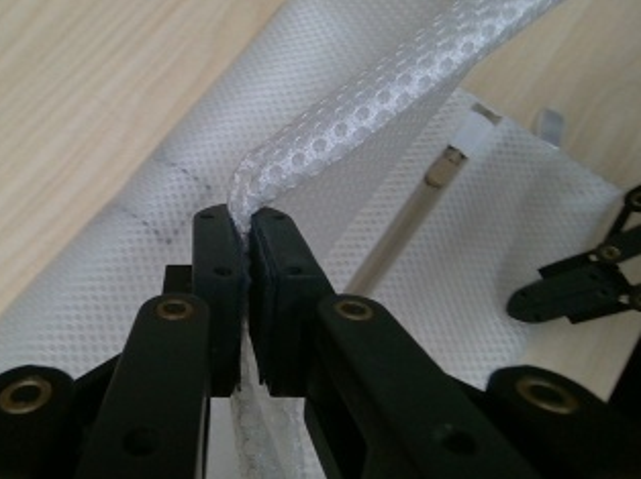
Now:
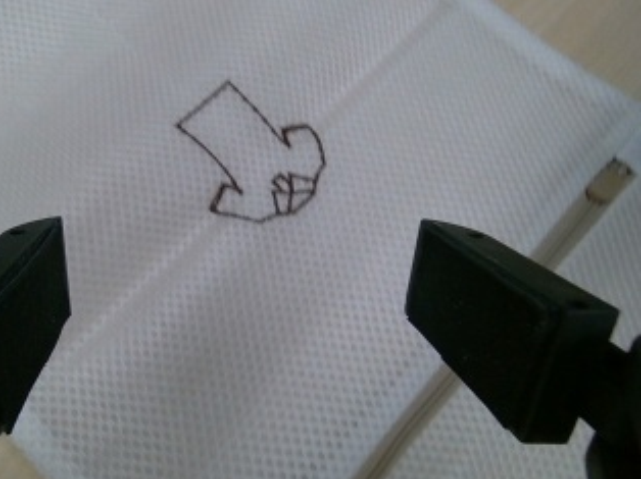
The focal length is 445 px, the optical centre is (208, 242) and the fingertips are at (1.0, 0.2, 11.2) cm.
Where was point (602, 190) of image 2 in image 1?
[438, 176]
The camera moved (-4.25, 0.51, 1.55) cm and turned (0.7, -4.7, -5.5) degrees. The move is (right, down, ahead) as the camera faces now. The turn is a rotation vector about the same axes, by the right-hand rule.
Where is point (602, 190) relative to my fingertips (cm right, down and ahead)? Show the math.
Match in image 1: (438, 176)
Lens distortion: small
With the camera's turn undone = (438, 176) rotated by (-0.7, 4.7, 5.5) degrees = (491, 204)
Parallax in x = 491 − 602 = -111 px
Pixels from centre = 491 − 208 = 283 px
Depth = (focal length × move right − pixels from centre × move ahead) / parallax = (445 × (-4.25) − 283 × 1.55) / (-111) = (-1891.25 − 438.65) / (-111) = -2329.9 / (-111) = 21.0 cm
Right of the camera ≈ 18.8 cm
Down from the camera ≈ -2.5 cm
From the fingertips = (right, down, depth) − fingertips = (18.8, -2.5, 21.0) − (1.0, 0.2, 11.2) = (17.8, -2.7, 9.8) cm
Between the fingers? no
